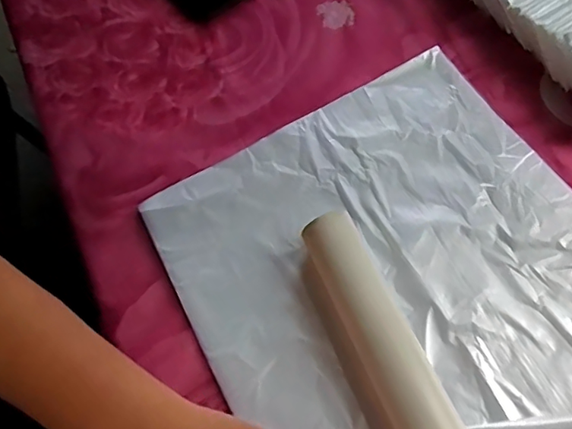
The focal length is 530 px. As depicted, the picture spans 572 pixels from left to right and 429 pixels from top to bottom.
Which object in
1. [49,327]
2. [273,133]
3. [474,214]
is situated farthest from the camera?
[273,133]

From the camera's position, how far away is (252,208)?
0.438 metres

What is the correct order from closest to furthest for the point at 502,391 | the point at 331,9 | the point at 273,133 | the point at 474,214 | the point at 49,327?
the point at 49,327 → the point at 502,391 → the point at 474,214 → the point at 273,133 → the point at 331,9

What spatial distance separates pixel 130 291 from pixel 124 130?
154 millimetres

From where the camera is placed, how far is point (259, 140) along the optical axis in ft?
1.520

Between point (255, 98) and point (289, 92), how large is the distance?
0.105 ft

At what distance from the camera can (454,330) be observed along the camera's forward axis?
14.83 inches

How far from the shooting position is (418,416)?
1.140 feet

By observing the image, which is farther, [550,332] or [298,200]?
[298,200]

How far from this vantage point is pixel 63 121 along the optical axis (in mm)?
504

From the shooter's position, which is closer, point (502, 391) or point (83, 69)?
point (502, 391)

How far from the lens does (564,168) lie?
422 mm

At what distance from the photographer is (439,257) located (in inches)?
15.69

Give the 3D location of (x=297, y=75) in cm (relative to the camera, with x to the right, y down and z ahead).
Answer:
(1.1, -13.4, 49.9)

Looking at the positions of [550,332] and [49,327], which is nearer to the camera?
[49,327]

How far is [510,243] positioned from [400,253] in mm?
85

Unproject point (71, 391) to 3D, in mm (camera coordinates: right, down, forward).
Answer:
(-123, 101, 326)

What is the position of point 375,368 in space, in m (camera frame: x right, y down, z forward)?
(0.062, 0.104, 0.365)

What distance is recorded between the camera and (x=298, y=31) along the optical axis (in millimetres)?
522

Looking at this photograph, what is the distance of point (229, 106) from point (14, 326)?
0.842ft

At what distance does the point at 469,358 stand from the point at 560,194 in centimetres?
15.0

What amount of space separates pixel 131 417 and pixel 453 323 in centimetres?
22.0

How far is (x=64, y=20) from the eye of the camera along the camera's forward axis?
561 mm
